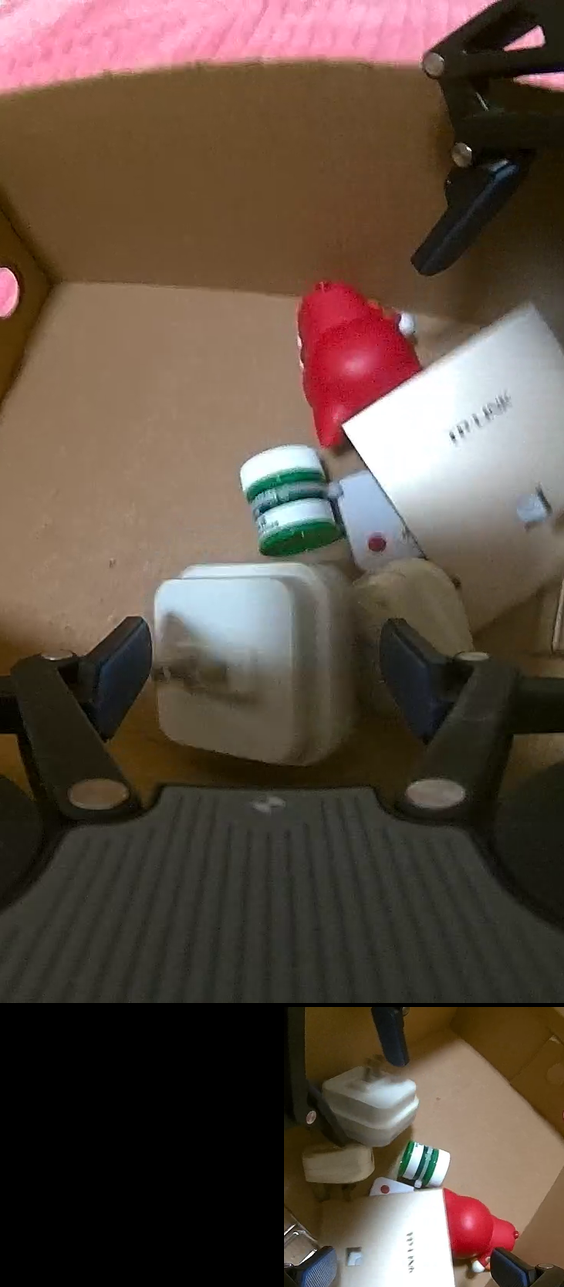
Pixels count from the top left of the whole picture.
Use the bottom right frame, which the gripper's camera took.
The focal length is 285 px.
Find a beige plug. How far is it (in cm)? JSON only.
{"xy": [339, 1163], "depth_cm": 17.9}
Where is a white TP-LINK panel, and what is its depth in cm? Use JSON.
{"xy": [396, 1255], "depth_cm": 17.3}
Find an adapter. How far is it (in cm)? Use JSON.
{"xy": [369, 1110], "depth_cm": 16.9}
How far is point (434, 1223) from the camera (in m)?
0.179
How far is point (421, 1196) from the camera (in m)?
0.189
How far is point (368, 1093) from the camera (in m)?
0.173
